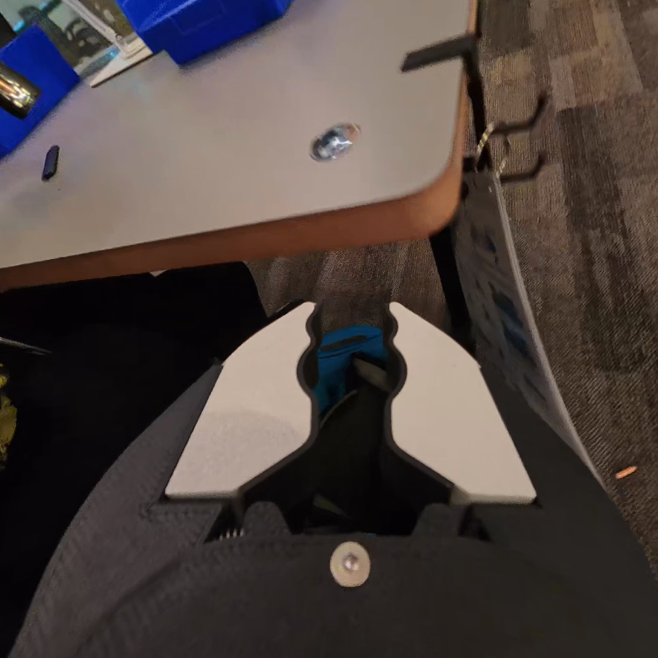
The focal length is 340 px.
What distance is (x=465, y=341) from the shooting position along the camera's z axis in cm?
90.5

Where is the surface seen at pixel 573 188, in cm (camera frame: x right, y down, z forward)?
(75.6, -43.2, 98.1)

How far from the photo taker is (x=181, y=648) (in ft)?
0.14

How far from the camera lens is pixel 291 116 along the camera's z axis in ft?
0.87

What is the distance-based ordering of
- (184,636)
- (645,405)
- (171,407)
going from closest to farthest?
(184,636) < (171,407) < (645,405)

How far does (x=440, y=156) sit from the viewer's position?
16.8 centimetres

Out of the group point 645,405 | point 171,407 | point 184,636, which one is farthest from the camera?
point 645,405

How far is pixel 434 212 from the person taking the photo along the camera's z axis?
0.17 meters

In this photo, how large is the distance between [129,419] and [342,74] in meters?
0.41

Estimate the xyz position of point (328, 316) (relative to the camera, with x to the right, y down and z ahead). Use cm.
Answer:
(0.7, -4.3, 116.8)

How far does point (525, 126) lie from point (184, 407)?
1.23 m

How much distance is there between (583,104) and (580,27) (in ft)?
1.72

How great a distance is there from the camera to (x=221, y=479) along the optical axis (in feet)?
0.22

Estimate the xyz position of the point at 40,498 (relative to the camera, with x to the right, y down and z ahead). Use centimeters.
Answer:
(-30.0, 17.8, 37.5)

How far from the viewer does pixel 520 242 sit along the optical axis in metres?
0.97

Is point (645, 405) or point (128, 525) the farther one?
point (645, 405)

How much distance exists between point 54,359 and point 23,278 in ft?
0.34

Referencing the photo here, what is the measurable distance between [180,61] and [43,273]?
1.157 feet

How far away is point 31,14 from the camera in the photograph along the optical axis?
479.3 cm

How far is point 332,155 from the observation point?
0.693ft

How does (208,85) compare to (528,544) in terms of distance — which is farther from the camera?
(208,85)

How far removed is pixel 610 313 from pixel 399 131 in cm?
87.7

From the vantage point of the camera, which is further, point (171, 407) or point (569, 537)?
point (171, 407)
